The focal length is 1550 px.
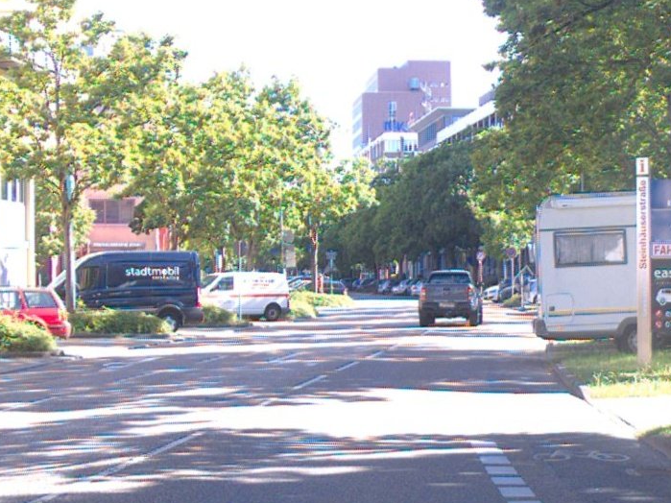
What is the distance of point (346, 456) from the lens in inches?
547

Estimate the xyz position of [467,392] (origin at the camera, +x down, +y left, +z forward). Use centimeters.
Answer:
(191, -189, 2204)

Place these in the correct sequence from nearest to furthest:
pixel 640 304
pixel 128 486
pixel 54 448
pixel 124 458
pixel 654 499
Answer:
pixel 654 499, pixel 128 486, pixel 124 458, pixel 54 448, pixel 640 304

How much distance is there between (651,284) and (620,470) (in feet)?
37.0

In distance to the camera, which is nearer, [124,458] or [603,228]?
[124,458]

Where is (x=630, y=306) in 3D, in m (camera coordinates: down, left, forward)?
(0.98, -5.46, 28.37)

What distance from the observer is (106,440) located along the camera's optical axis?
15.8 meters

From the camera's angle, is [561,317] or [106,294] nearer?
[561,317]

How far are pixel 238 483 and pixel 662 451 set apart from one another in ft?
14.6

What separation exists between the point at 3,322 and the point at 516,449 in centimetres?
2267

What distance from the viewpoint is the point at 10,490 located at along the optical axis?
11991 millimetres

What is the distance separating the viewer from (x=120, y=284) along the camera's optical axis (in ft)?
156

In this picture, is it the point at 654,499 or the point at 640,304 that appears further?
the point at 640,304

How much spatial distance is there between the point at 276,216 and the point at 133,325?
1019 inches

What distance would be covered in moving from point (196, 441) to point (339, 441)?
4.62ft

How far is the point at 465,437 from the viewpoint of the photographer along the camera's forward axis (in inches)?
624

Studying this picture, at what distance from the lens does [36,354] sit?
114 feet

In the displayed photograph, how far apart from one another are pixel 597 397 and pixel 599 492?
9.08m

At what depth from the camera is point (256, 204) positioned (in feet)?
226

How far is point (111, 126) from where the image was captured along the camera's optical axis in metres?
43.0

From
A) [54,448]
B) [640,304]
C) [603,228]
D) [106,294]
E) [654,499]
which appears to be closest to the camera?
[654,499]

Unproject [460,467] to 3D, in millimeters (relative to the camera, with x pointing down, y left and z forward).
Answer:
(1759, -1066, 13125)

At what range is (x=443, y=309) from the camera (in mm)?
51101
